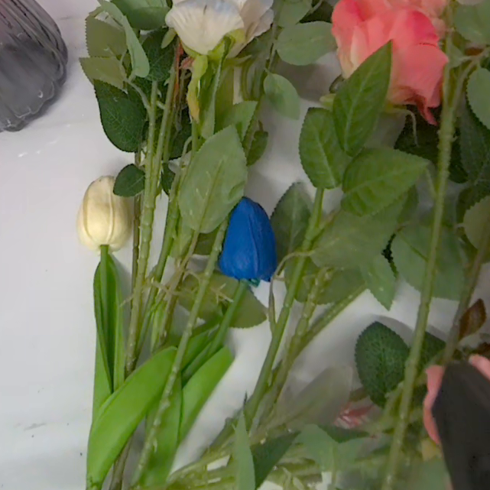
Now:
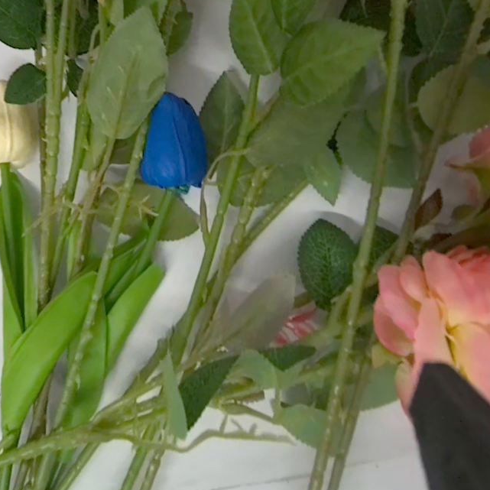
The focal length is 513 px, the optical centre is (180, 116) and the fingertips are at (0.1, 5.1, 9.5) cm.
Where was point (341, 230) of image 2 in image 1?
[395, 334]
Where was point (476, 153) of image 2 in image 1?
out of view
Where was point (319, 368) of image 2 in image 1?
[373, 458]
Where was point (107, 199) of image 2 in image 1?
[189, 284]
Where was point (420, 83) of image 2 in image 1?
[466, 207]
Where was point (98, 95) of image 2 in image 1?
[187, 195]
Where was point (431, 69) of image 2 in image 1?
[476, 196]
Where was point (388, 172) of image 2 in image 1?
[437, 283]
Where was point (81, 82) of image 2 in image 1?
[173, 183]
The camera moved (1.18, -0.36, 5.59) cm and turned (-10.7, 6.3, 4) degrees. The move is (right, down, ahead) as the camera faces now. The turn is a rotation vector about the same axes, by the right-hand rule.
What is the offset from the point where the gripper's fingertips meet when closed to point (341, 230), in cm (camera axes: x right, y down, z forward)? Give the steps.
In image 1: (395, 334)
Lens distortion: small, but non-square pixels can throw off triangulation
Estimated depth ≈ 24.3 cm
Right of the camera ≈ 7.7 cm
Down from the camera ≈ 5.1 cm
Offset = (right, down, depth) − fingertips = (7.7, 5.1, 24.3) − (0.1, 5.1, 9.5) = (7.6, 0.0, 14.8) cm
Between the fingers? no
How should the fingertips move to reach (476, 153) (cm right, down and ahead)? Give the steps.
In image 1: out of view, so can't triangulate
Estimated depth ≈ 22.2 cm
Right of the camera = (x − centre x) × depth / focal length = (476 − 180) × 22.2 / 513 = 12.8 cm
Down from the camera = (y − centre y) × depth / focal length = (153 − 116) × 22.2 / 513 = 1.6 cm
Offset = (right, down, depth) − fingertips = (12.8, 1.6, 22.2) − (0.1, 5.1, 9.5) = (12.7, -3.5, 12.7) cm
Between the fingers? no
